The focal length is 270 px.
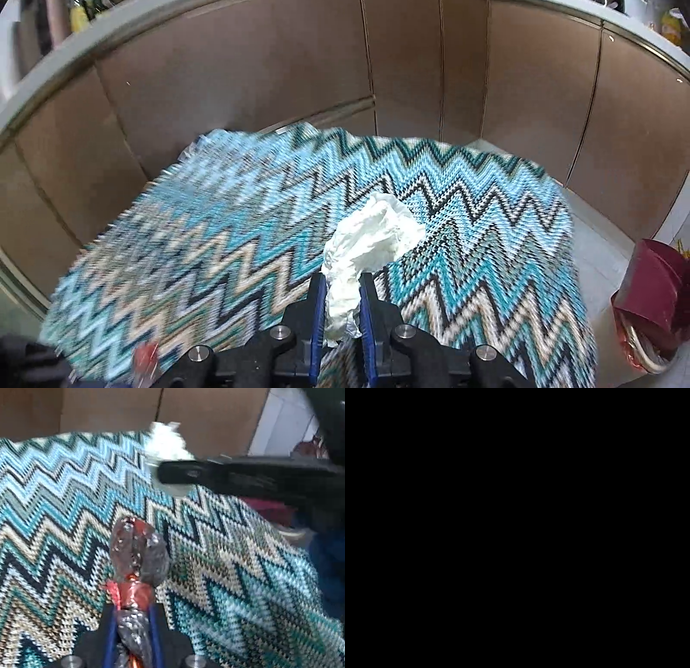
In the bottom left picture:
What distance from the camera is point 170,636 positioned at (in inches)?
3.70

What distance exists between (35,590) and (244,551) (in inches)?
8.81

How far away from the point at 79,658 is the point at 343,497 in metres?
0.127

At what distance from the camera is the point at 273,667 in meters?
0.193

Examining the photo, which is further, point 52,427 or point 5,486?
point 52,427

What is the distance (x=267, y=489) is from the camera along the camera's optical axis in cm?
12.1

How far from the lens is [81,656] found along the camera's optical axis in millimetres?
78

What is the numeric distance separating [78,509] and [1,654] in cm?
17.7

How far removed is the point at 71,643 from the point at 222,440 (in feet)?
3.861

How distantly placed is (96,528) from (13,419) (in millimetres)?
698

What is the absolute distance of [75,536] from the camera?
0.249m

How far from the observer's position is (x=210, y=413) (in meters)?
1.111

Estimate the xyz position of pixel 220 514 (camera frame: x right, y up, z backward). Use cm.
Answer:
(6.3, 1.8, -34.8)

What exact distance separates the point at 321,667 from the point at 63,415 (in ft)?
4.258

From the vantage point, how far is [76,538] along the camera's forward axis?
0.248 meters

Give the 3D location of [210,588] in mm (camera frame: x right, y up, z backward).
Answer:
(36, -56, -246)

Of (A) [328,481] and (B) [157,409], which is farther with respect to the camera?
(B) [157,409]

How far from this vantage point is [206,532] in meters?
0.310

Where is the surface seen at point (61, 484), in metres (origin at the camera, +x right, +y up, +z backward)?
(-0.137, 0.056, -0.313)

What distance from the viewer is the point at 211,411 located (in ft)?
3.628

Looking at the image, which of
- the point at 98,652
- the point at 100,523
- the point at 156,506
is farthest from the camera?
the point at 156,506

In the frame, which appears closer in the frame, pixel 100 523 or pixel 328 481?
pixel 328 481

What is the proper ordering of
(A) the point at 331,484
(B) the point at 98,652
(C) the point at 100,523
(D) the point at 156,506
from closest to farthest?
1. (B) the point at 98,652
2. (A) the point at 331,484
3. (C) the point at 100,523
4. (D) the point at 156,506
